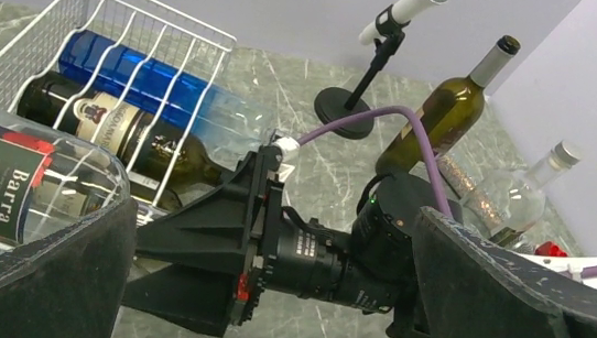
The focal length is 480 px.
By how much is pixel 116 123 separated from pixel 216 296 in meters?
0.27

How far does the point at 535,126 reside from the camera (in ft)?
3.45

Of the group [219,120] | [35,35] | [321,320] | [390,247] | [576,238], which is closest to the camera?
[390,247]

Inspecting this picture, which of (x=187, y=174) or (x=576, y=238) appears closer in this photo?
(x=187, y=174)

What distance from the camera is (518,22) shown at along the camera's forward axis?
98.0 cm

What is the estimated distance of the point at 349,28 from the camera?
0.89 metres

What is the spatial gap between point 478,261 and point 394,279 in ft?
0.81

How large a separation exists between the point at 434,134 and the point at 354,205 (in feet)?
0.52

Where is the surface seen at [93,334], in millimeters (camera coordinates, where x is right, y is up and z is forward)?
(-49, -39, 113)

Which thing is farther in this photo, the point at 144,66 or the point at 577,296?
the point at 144,66

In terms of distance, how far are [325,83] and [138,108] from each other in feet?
1.39

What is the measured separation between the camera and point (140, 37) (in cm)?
75.1

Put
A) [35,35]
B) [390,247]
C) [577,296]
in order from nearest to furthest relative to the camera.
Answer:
[577,296]
[390,247]
[35,35]

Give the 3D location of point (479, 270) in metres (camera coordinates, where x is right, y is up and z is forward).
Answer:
(0.039, -0.022, 0.104)

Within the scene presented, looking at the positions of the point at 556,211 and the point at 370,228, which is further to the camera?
the point at 556,211

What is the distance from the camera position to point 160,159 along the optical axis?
54.7 centimetres

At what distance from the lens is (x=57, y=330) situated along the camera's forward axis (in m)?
0.09

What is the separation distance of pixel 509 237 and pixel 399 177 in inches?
16.94

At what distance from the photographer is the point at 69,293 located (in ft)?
0.32

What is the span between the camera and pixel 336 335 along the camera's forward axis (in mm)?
577

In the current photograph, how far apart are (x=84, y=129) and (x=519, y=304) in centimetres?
52.5

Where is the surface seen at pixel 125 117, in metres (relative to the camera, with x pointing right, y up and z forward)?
(-0.199, 0.060, 0.542)

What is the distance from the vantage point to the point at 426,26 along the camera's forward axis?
3.058ft
